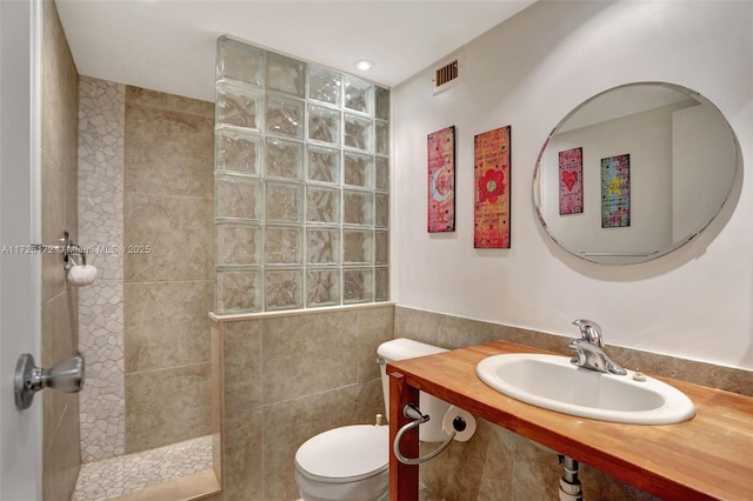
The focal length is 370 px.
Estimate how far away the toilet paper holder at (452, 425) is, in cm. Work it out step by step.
Edges: (395, 433), (475, 433)
Actual size ≈ 26.0 cm
Apparent size = 475 - 395 = 80 px
Distance from the camera = focal length × actual size / apparent size = 370 × 26.0 / 80 = 120.2 cm
